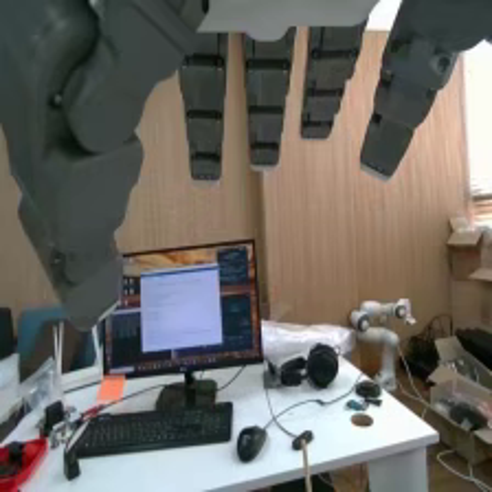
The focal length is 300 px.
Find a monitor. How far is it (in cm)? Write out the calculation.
Position in the image: (196, 308)
Edge pixels: (111, 317), (258, 307)
Apparent size = √((258 − 111)² + (317 − 307)²) = 147 px
True size ≈ 49.4 cm
Distance from the camera = focal length × true size / apparent size = 300 × 49.4 / 147 = 100.8 cm
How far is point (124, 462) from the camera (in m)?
0.752
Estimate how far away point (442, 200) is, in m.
2.934
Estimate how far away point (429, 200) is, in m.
2.910
